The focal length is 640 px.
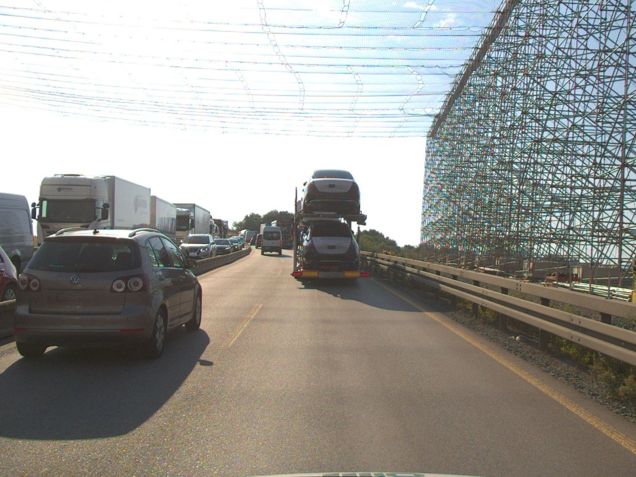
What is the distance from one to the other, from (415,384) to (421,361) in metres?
1.19

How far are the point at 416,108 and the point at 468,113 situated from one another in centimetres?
1872

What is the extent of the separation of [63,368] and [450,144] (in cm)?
5762

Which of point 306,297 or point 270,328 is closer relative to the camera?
point 270,328

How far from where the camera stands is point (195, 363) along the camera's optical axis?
7.96 m

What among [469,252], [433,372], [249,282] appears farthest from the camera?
[469,252]

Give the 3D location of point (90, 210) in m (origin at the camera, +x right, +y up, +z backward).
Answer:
(-9.37, 1.10, -26.84)

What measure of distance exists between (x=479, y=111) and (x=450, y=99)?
62.0ft

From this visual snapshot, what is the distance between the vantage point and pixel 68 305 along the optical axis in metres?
6.95

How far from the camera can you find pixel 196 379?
704 cm

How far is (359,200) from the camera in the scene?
20.6 m

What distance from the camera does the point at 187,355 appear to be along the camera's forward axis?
837cm

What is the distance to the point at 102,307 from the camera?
275 inches

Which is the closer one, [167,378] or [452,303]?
[167,378]

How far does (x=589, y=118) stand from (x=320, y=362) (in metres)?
24.5

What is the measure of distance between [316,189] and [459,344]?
38.6 ft

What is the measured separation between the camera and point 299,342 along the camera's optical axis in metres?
9.57

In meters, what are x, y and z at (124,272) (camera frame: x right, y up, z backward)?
(-2.13, -0.35, -7.13)

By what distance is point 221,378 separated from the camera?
706 centimetres

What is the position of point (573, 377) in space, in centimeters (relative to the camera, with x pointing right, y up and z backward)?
(292, -152, -726)

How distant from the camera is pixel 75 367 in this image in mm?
7535

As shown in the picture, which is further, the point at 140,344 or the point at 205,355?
the point at 205,355

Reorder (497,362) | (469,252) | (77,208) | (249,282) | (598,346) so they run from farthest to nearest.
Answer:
(469,252)
(77,208)
(249,282)
(497,362)
(598,346)
